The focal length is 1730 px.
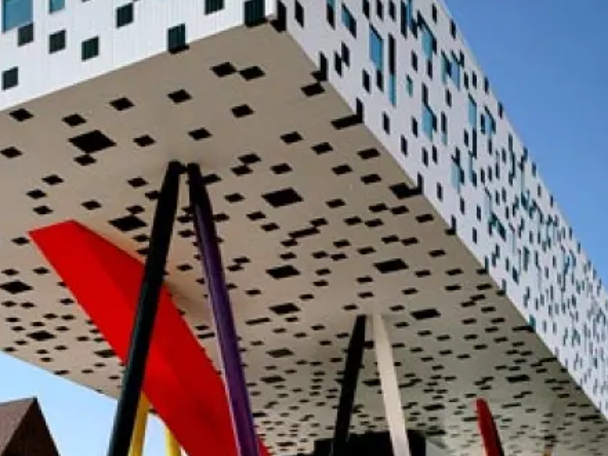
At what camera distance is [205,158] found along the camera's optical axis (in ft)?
126

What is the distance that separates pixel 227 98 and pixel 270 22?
302 cm

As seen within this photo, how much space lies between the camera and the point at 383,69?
39540 millimetres

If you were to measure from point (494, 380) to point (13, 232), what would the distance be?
80.0 feet

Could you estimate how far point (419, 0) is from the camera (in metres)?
44.4

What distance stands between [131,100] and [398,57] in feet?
27.2

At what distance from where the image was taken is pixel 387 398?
49572 millimetres

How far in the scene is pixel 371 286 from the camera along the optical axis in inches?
1916

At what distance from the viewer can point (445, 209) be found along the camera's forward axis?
44.2 meters

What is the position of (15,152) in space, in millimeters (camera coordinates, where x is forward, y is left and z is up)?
(37885, 6351, 1664)

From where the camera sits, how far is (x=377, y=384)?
207 feet

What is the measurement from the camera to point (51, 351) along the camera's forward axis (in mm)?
55778

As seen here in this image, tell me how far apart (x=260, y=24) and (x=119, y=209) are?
1013cm

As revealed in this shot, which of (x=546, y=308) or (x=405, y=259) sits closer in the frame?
(x=405, y=259)

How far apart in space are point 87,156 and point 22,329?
16.0 meters

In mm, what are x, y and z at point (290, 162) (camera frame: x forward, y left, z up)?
(38742, 295, 1464)

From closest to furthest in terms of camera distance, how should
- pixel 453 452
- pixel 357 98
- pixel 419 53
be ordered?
pixel 357 98
pixel 419 53
pixel 453 452

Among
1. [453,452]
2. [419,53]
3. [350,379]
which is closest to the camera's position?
[419,53]

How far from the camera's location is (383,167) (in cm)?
3968

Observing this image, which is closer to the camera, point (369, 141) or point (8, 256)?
point (369, 141)

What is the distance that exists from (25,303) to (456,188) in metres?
13.1

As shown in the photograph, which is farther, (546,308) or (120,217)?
(546,308)

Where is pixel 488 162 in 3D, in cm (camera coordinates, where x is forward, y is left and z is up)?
(5069, -530, 190)
